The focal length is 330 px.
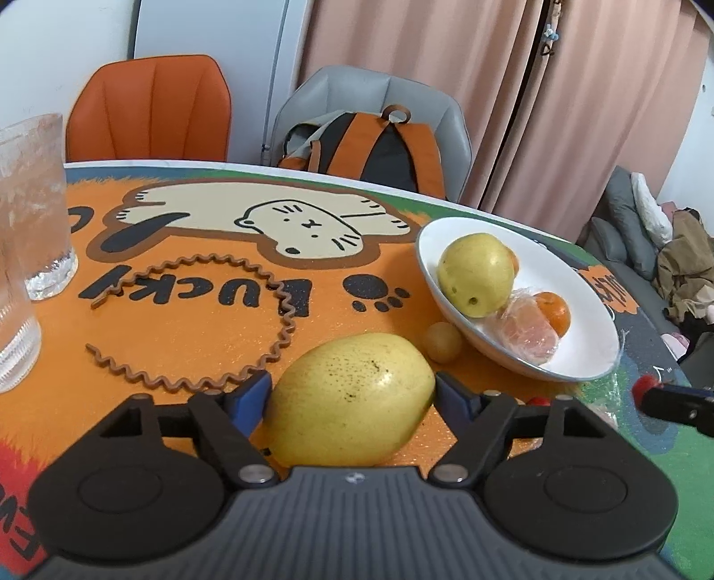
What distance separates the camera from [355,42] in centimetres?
108.8

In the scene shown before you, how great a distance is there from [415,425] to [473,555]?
0.086 metres

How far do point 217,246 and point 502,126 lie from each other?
1507mm

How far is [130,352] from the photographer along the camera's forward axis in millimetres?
167

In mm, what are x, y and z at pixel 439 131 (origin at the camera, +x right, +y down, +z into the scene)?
(208, -399, 711)

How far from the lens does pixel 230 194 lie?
342 mm

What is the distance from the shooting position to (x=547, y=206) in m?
1.592

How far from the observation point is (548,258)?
31.4 cm

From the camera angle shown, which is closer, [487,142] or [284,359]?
[284,359]

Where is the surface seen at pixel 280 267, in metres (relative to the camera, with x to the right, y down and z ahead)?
(-0.058, -0.024, 0.260)

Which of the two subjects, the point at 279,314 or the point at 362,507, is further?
the point at 279,314

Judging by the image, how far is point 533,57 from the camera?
1.072 m

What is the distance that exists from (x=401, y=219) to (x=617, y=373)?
0.977 feet

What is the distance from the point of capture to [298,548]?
0.041m

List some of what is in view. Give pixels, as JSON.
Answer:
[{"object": "wavy band", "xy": [210, 321]}]

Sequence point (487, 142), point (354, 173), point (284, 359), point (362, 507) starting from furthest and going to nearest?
point (487, 142)
point (354, 173)
point (284, 359)
point (362, 507)

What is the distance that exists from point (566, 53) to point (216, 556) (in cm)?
185.6

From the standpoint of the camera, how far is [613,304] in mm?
363
